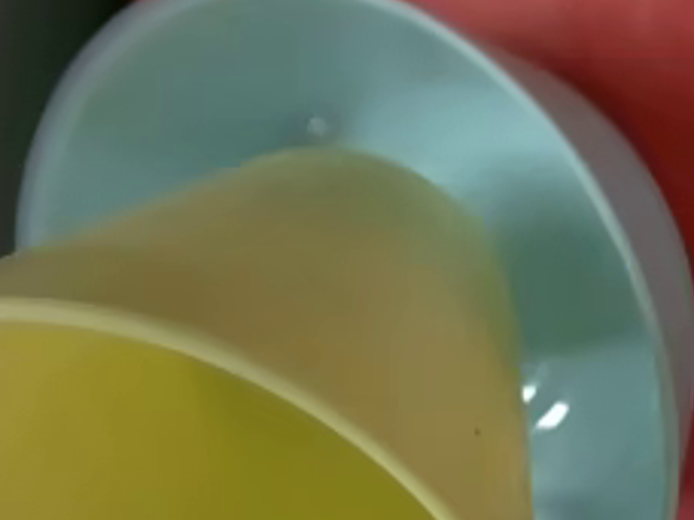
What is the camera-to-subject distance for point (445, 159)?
0.556 ft

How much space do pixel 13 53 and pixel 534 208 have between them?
0.11 meters

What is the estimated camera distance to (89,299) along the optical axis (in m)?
0.08

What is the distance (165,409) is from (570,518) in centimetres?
7.4

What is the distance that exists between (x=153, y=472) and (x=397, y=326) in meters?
0.06

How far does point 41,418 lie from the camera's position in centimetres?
12.6

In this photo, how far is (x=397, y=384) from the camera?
0.08m

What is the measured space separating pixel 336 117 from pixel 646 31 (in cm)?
5.7

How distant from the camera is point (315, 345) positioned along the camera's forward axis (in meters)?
0.08

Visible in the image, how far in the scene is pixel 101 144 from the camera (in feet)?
0.55

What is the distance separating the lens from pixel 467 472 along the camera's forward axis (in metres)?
0.08

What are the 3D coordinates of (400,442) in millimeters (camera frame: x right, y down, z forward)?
(4, 14, 75)

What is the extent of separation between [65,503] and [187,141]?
0.07 metres

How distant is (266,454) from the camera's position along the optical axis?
146 millimetres

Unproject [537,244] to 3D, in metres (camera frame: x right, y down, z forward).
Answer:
(0.032, -0.003, 0.163)

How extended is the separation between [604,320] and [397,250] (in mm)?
61

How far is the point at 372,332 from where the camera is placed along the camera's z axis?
0.09 metres

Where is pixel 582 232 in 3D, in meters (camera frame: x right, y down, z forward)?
(0.039, -0.004, 0.159)
